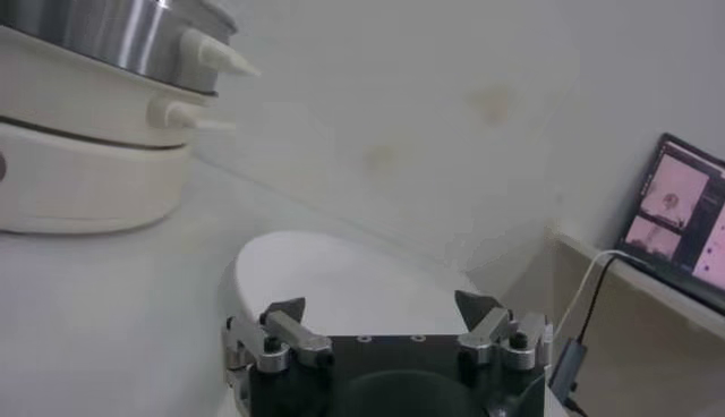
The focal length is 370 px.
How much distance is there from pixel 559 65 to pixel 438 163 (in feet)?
0.93

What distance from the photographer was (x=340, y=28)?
65.6cm

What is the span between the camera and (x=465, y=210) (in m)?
0.74

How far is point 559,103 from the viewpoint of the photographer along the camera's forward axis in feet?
2.31

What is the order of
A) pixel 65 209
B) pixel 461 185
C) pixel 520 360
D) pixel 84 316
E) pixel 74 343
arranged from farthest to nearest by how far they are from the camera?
pixel 461 185 → pixel 65 209 → pixel 84 316 → pixel 74 343 → pixel 520 360

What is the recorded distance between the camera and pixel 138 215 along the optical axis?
1.163ft

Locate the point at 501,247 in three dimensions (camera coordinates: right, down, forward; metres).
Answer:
(0.279, 0.066, 0.766)

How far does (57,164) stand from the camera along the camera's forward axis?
0.28 meters

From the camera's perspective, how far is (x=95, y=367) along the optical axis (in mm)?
219

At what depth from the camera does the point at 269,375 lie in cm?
14.1

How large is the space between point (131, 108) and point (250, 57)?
0.42m

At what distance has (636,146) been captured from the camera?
734 millimetres

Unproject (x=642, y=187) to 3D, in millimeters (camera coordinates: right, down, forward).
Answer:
(549, -55, 731)

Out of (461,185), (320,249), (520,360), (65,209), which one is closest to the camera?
(520,360)

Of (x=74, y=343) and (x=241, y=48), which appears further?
(x=241, y=48)

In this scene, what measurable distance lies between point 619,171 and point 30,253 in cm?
90.1

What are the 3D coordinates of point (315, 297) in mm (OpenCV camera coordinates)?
(-53, 87, 399)

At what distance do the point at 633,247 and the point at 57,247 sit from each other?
89.6cm

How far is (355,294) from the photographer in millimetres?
447

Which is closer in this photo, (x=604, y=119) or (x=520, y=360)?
(x=520, y=360)

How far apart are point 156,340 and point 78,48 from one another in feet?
0.68

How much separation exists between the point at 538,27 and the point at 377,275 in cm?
54.0
